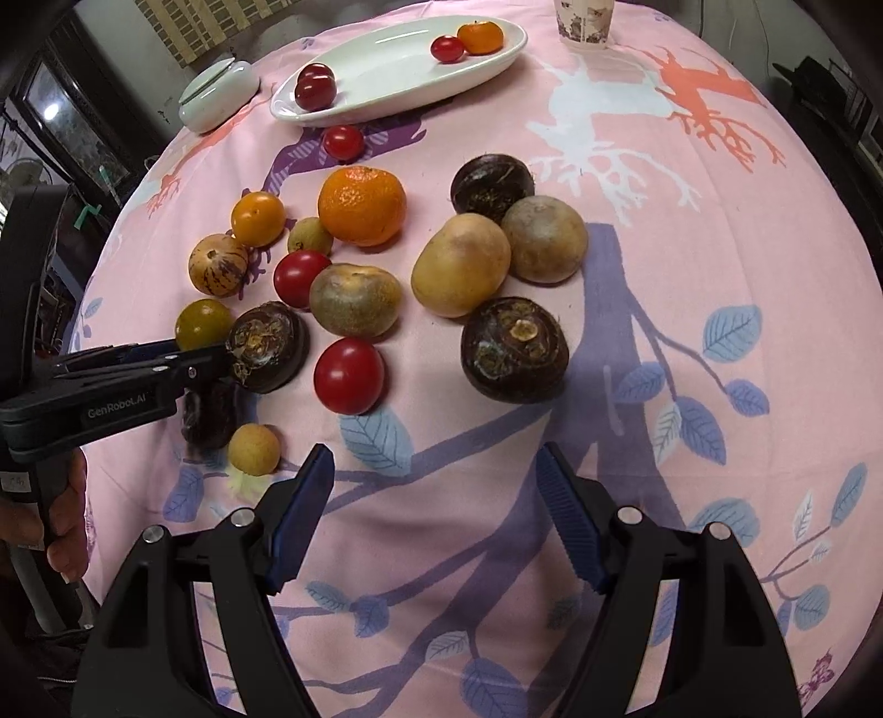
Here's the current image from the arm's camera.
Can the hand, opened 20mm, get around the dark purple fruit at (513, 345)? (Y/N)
N
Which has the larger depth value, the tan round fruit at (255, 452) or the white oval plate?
white oval plate
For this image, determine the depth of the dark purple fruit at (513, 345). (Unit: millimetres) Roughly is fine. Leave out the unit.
121
